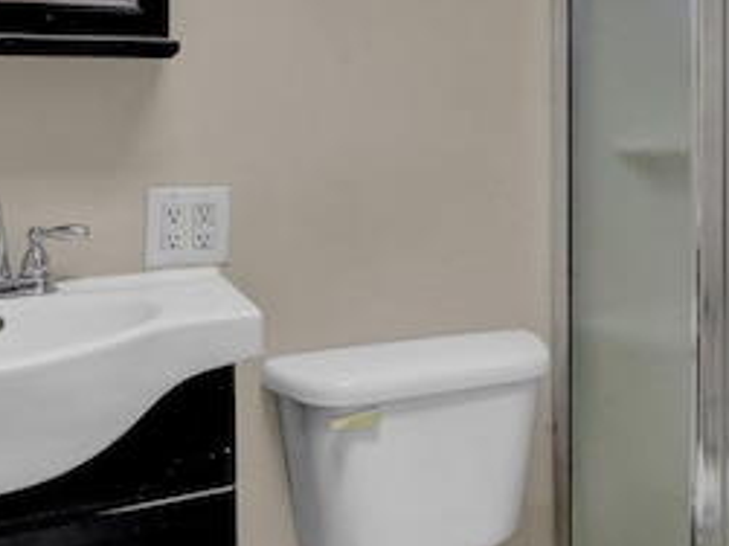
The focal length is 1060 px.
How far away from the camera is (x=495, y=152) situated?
2.01 m

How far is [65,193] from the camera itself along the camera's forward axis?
175 centimetres

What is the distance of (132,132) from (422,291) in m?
0.58

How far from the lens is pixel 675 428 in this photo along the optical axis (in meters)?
1.81

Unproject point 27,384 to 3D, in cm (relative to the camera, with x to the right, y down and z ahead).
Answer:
(-37, 12, 131)

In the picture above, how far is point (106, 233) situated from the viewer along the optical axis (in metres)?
1.78

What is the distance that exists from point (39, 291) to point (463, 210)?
29.2 inches

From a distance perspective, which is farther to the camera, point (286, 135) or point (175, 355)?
point (286, 135)

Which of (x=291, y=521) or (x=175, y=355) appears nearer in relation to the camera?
(x=175, y=355)

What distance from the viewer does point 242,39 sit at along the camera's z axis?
5.95 ft

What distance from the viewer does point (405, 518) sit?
1.78 meters

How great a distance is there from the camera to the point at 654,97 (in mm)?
1774

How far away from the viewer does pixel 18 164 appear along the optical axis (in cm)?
173

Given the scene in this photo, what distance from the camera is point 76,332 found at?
5.31 ft

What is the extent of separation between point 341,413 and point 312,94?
1.80 ft

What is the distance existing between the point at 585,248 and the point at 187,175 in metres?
0.74

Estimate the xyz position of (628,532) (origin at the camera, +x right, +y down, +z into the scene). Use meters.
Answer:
(0.49, 0.48, 1.98)

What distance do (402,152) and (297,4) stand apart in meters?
0.32

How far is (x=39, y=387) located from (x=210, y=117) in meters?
0.64

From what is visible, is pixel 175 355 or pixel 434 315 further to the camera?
pixel 434 315

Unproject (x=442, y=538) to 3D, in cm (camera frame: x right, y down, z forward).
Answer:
(14, 44, 181)
